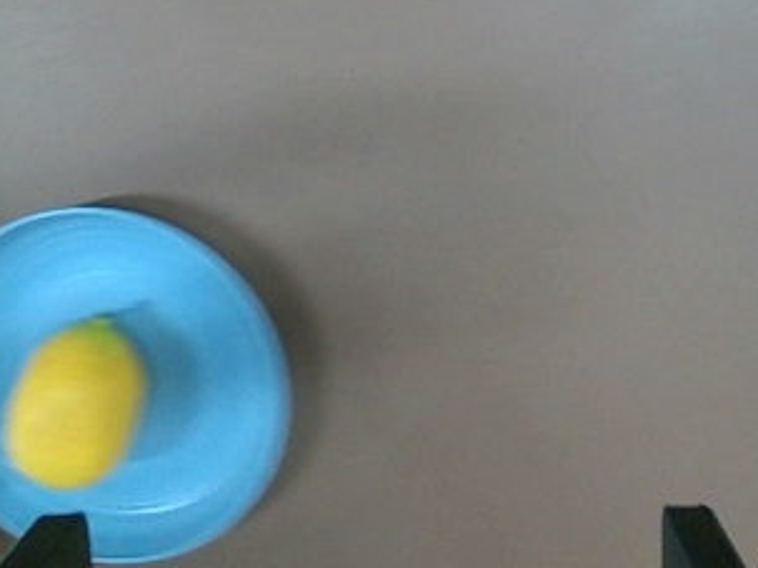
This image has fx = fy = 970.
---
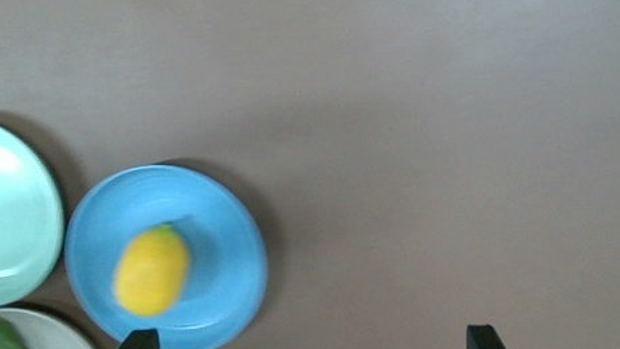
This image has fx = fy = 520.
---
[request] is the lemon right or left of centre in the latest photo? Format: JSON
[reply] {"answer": "left"}
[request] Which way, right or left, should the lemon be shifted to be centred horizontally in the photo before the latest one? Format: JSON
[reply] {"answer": "right"}
